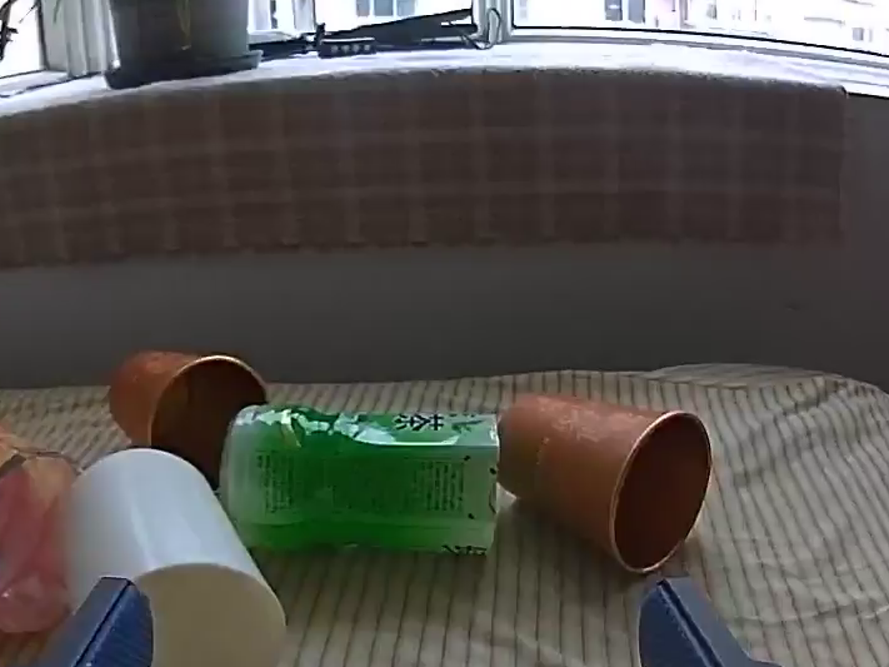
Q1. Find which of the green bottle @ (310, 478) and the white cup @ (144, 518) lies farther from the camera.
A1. The green bottle

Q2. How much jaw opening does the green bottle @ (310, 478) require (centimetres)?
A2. Approx. 5.5 cm

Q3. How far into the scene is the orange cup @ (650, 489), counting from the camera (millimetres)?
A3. Approx. 340 mm

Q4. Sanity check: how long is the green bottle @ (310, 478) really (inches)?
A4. Approx. 4.5 in

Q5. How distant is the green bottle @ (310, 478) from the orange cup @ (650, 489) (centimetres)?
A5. Approx. 15.5 cm

